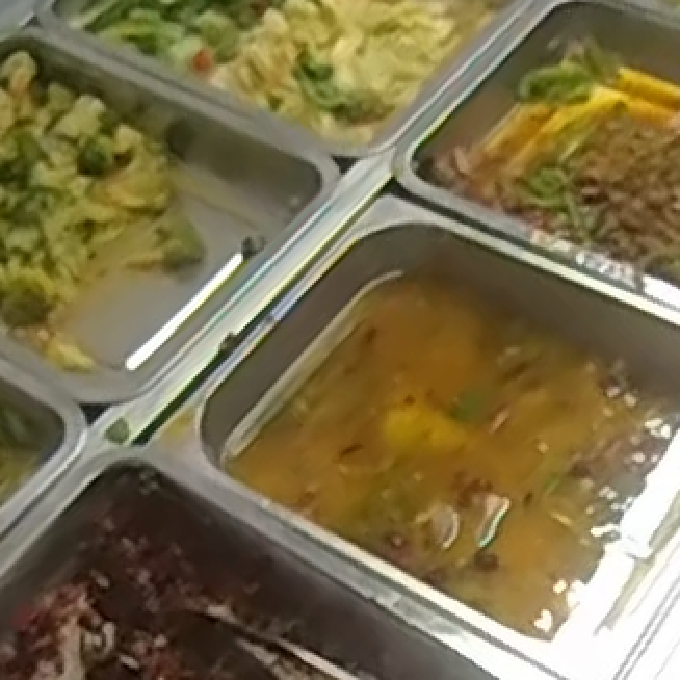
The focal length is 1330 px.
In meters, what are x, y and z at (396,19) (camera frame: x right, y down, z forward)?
(0.046, -0.260, 1.106)

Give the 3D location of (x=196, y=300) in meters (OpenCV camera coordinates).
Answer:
(-0.102, -0.027, 0.953)

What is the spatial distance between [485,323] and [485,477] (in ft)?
0.407

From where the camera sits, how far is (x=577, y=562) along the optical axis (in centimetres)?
78.1

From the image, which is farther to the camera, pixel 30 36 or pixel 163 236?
pixel 30 36

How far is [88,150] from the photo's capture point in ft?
3.373

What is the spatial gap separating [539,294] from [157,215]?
0.296 m

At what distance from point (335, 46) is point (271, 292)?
0.941 feet

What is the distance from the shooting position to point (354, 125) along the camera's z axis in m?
1.035

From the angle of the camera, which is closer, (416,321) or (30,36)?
(416,321)

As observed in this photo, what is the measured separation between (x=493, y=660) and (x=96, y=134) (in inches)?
21.07

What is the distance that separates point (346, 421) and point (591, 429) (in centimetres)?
15.9

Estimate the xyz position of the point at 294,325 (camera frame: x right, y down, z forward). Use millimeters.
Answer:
(-30, -9, 880)

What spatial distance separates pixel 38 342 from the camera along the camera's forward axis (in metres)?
0.927

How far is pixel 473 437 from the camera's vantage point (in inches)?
33.49

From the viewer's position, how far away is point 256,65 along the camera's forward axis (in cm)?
106.6

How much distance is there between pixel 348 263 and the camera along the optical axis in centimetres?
91.6

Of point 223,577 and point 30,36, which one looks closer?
point 223,577

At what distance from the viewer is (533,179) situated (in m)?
0.975

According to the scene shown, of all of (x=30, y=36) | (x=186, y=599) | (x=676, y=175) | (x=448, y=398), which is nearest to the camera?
(x=186, y=599)

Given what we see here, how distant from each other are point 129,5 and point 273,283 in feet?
1.190

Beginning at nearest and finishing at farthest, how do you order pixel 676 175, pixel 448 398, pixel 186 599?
1. pixel 186 599
2. pixel 448 398
3. pixel 676 175

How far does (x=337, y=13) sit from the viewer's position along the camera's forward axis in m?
1.097
